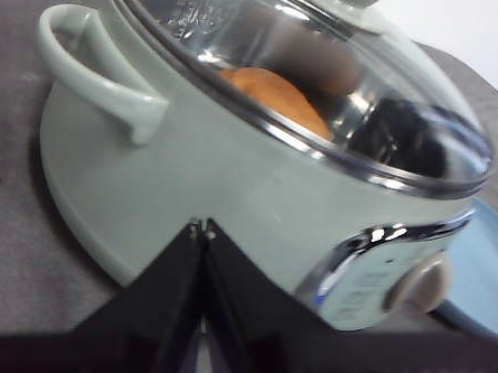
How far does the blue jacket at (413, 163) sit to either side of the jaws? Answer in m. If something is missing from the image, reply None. None
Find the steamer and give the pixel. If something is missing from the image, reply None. (194, 188)
